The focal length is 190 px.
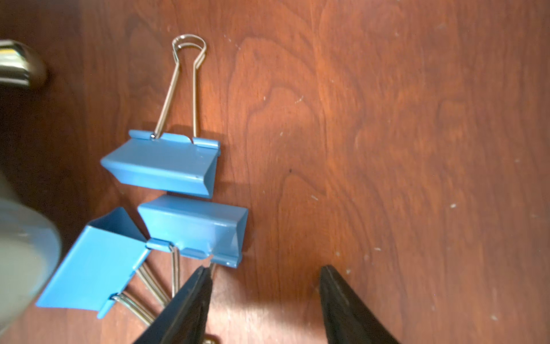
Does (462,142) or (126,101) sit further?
(126,101)

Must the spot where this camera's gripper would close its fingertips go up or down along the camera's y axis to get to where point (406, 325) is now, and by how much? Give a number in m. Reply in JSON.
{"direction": "down", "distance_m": 0.019}

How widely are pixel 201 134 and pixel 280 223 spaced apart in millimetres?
64

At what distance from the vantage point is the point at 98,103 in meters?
0.121

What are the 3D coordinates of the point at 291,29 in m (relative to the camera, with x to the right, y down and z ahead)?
(0.014, -0.071, 0.104)

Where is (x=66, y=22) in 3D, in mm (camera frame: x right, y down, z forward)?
(-132, -90, 127)

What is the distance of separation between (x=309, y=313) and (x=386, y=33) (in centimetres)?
13.8

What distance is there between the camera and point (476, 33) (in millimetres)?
91

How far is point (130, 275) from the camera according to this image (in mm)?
109

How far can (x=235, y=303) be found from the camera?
104mm

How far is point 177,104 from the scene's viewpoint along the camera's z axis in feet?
0.371

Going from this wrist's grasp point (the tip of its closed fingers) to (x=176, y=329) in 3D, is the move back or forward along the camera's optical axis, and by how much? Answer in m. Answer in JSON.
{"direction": "back", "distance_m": 0.039}

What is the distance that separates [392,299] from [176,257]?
0.372ft

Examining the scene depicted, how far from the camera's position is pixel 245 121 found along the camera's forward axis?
10.7 cm

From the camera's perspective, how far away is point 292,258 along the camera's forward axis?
10.0cm

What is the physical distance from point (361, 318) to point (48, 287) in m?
0.146

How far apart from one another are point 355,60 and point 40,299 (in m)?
0.197

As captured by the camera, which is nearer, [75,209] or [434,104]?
[434,104]

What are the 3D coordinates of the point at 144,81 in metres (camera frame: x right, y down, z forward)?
(-0.074, -0.050, 0.117)

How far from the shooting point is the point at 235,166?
0.107 metres

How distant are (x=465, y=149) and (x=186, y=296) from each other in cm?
13.4

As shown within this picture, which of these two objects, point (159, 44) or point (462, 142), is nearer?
point (462, 142)

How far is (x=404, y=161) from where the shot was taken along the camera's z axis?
0.309 ft

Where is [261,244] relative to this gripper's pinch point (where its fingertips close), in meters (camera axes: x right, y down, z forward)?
(-0.004, -0.013, 0.008)

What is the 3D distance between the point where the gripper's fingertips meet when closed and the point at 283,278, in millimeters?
10
